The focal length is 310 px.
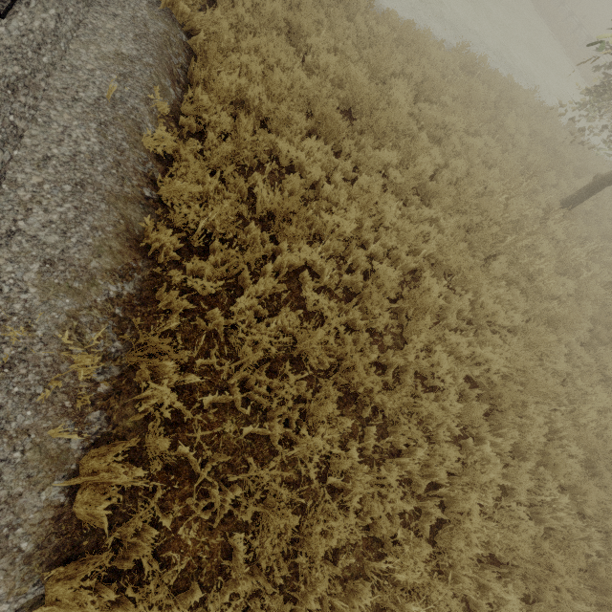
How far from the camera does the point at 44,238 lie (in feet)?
9.80

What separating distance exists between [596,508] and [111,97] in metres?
9.11

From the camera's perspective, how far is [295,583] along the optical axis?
3166 millimetres

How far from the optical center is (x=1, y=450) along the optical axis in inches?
91.0

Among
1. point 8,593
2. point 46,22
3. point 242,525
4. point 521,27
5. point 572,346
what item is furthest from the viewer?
point 521,27

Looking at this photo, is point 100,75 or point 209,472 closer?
point 209,472

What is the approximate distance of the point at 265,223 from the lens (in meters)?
4.91

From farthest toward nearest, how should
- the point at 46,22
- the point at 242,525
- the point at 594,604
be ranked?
the point at 594,604 > the point at 46,22 > the point at 242,525

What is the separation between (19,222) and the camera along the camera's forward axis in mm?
2947

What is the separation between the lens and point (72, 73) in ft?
12.6

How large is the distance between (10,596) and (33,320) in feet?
6.55

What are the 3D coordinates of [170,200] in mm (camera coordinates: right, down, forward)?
(-1812, -1415, 4098)

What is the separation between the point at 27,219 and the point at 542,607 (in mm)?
7562

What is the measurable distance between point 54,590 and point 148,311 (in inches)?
94.9

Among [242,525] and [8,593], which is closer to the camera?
[8,593]

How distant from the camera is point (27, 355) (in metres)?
2.59

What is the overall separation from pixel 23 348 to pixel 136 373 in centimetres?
90

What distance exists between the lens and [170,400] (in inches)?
121

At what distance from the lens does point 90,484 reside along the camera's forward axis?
8.59 ft

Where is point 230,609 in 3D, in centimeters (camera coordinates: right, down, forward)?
(-65, 263, 265)

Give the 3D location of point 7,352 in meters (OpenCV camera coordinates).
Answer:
(-2.48, 0.38, 2.54)

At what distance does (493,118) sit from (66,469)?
14488mm

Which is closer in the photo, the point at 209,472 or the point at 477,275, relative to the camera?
the point at 209,472
